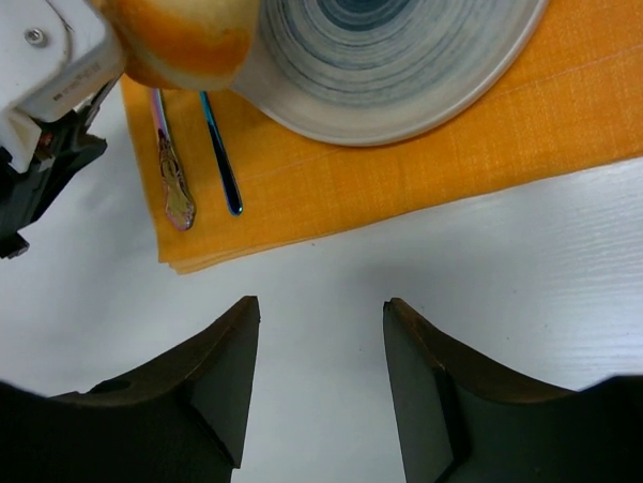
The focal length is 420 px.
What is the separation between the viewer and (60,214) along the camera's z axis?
1.217ft

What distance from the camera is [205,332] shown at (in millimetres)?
109

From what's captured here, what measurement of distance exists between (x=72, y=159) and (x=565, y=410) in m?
0.282

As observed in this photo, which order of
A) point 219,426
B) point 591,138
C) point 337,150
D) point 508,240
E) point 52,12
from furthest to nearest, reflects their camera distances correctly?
point 337,150
point 508,240
point 591,138
point 52,12
point 219,426

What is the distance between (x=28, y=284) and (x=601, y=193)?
0.469 meters

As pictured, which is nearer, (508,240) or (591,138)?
(591,138)

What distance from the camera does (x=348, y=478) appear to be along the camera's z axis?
27.8 centimetres

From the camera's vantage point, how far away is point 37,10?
0.422 ft

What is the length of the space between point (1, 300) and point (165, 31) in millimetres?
404

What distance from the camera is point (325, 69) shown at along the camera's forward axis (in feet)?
0.778

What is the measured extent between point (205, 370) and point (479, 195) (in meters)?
0.181

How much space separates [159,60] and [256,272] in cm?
15.5

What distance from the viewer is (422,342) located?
0.099 m

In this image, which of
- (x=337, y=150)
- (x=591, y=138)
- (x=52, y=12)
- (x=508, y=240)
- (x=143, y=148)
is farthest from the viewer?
(x=143, y=148)

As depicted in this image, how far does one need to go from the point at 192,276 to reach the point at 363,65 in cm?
19.1

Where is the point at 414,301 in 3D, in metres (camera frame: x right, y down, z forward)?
(0.054, 0.035, 0.243)

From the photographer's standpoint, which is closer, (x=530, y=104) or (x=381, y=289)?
(x=530, y=104)

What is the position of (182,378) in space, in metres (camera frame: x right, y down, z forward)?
(-0.026, 0.026, 0.078)

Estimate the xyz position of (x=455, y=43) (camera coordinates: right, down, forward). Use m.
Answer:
(0.066, -0.098, 0.206)

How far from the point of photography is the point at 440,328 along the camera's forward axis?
23.9 cm

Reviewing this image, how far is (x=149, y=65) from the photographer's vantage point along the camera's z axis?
0.171 meters

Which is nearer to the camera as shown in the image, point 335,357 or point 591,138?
point 591,138

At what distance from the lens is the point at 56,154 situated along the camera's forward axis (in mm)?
185
